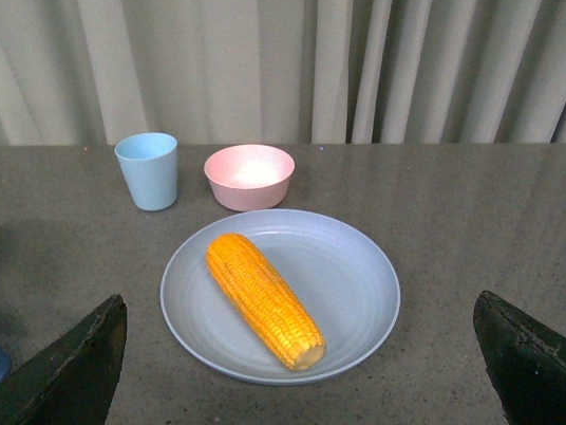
**camera to the spot at pixel (x=123, y=32) distance pls
I need it in cm. A rough figure will do.**
59

**camera to the spot at pixel (x=497, y=343) distance pls
I need it in cm. A rough figure will do.**
9

**camera to the spot at pixel (x=555, y=337) distance pls
I need it in cm. A rough figure will do.**
8

**camera to the spot at pixel (x=290, y=313) distance pls
I need it in cm. A rough figure will do.**
35

**camera to the spot at pixel (x=217, y=16) distance pls
I need it in cm. A rough figure will do.**
59

**camera to the spot at pixel (x=365, y=21) distance pls
I need it in cm. A rough figure will do.**
62

**What distance is there between the spot at pixel (x=217, y=16) and the spot at pixel (x=497, y=343)? I need it in cm. A rough figure will do.**
60

